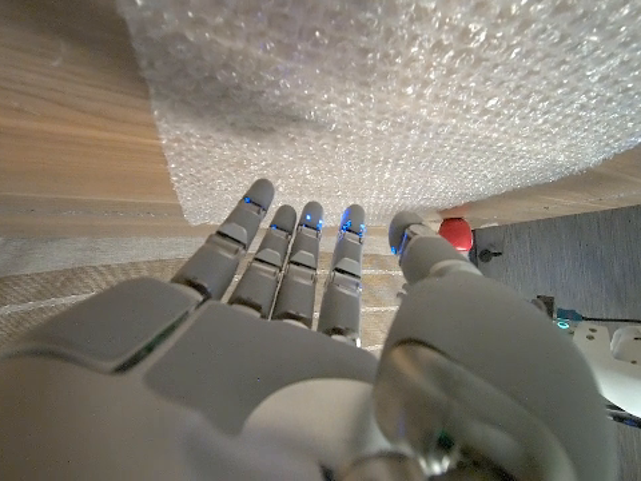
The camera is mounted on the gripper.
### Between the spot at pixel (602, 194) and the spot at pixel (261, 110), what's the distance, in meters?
Estimated: 0.606 m.

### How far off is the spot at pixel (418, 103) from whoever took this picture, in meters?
Estimated at 0.167 m.

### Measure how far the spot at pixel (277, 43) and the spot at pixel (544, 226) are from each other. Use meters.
Looks like 2.206 m.

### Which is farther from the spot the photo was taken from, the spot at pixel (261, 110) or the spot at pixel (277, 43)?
The spot at pixel (261, 110) is the more distant one.

